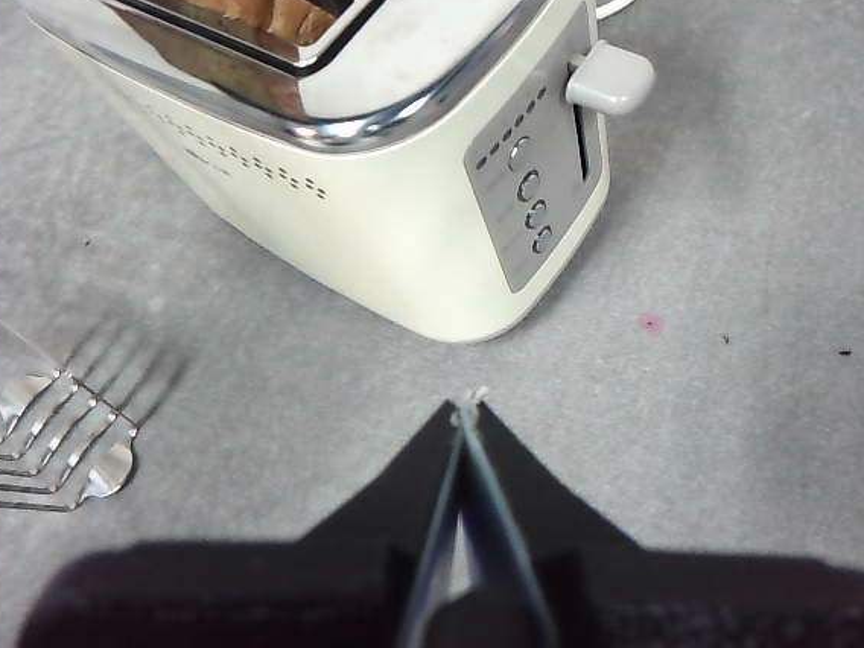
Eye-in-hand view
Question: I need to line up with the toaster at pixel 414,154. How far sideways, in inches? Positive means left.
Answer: 0.8

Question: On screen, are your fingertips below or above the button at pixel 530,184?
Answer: below

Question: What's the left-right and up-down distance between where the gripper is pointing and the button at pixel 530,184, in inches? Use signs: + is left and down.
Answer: [-0.9, -0.2]

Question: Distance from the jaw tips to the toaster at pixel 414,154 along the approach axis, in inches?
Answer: 4.5

